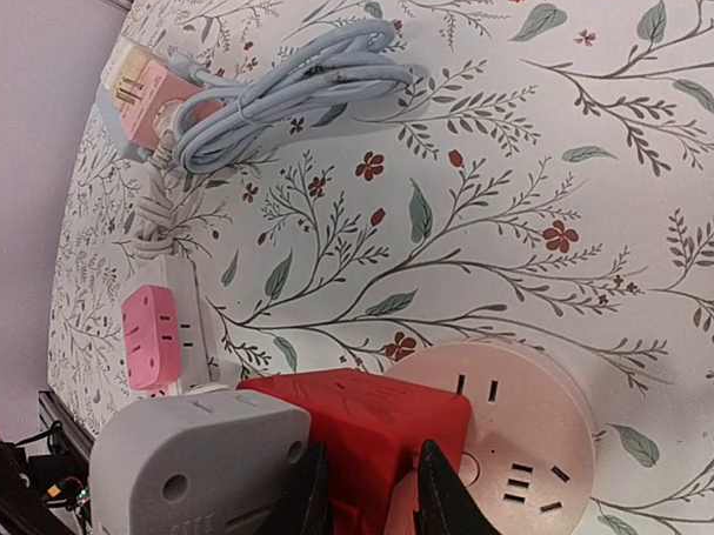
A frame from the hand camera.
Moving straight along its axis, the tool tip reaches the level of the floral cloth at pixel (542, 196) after 94 mm.
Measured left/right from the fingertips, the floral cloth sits 75 mm to the right.
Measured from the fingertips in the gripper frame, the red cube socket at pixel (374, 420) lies 1 mm to the right, 11 mm up and 4 mm forward.
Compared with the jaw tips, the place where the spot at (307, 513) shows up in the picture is lower.
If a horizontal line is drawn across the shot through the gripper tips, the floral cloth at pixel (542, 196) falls above it.
